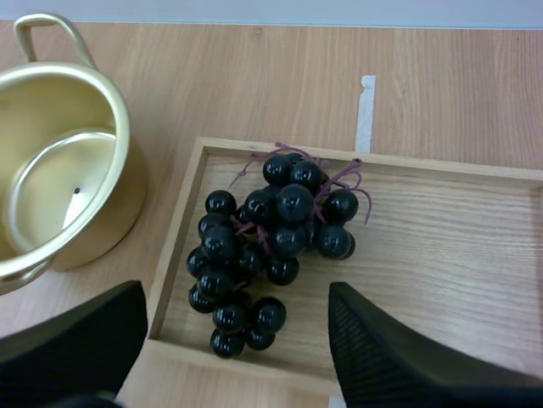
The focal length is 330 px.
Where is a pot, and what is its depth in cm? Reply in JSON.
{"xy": [72, 166], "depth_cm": 28.9}
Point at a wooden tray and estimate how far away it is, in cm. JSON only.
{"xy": [447, 257], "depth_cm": 21.8}
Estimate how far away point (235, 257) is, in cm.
18.7
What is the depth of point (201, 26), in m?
0.335
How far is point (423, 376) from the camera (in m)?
0.057
